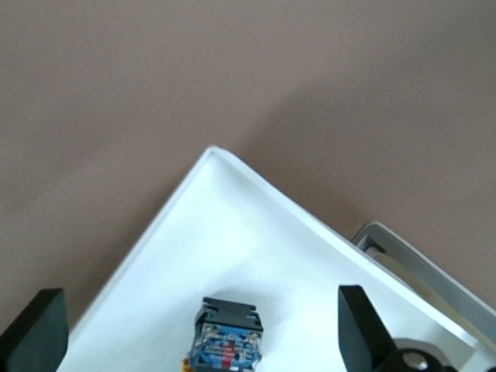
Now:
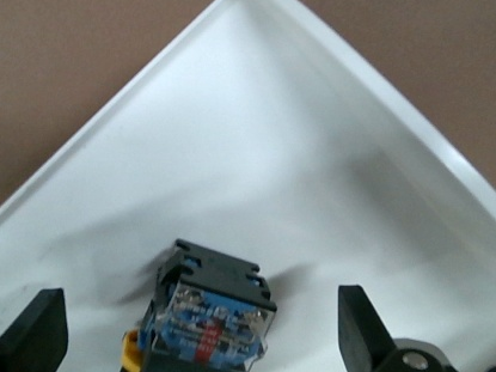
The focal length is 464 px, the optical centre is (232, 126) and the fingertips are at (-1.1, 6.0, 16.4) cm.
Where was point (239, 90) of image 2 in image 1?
[223, 205]
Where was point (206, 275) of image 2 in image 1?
[221, 316]
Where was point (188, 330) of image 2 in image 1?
[215, 349]
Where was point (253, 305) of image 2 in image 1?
[250, 329]
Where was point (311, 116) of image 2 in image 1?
[270, 216]
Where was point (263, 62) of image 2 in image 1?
[233, 187]
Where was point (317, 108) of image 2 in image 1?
[271, 211]
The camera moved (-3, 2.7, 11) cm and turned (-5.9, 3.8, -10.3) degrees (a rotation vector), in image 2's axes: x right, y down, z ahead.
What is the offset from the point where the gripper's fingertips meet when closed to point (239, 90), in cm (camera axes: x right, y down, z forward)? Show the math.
In image 1: (223, 205)
Lens distortion: small
Corrected for the turn = (223, 205) rotated by (5.9, -3.8, 10.3) degrees = (183, 151)
Shift in y = 151 - 90 = 61 px
Pixels from centre = 151 - 126 = 25 px
Depth = (focal length * move down - pixels from centre * move ahead) / shift = (464 * 2.7 - 25 * 11) / 61 = (1252.8 - 275) / 61 = 977.8 / 61 = 16.0 cm
Right of the camera = (x - centre x) * depth / focal length = (239 - 232) * 16.0 / 464 = 0.2 cm
Down from the camera = (y - centre y) * depth / focal length = (90 - 126) * 16.0 / 464 = -1.2 cm
From the fingertips = (right, down, depth) - fingertips = (0.2, -1.2, 16.0) - (-1.1, 6.0, 16.4) = (1.3, -7.2, -0.4) cm
If I closed now, would that point be between the fingertips? no
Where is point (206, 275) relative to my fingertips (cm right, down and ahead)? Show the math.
In image 1: (221, 316)
Lens distortion: small
Corrected for the turn = (221, 316) rotated by (5.9, -3.8, 10.3) degrees = (163, 256)
Shift in x = 163 - 206 = -43 px
Pixels from centre = 163 - 232 = -69 px
Depth = (focal length * move right - pixels from centre * move ahead) / shift = (464 * (-3) - (-69) * 11) / (-43) = (-1392 - (-759)) / (-43) = -633 / (-43) = 14.7 cm
Right of the camera = (x - centre x) * depth / focal length = (206 - 232) * 14.7 / 464 = -0.8 cm
Down from the camera = (y - centre y) * depth / focal length = (275 - 126) * 14.7 / 464 = 4.7 cm
From the fingertips = (right, down, depth) - fingertips = (-0.8, 4.7, 14.7) - (-1.1, 6.0, 16.4) = (0.3, -1.3, -1.7) cm
If I closed now, would that point be between the fingertips? maybe
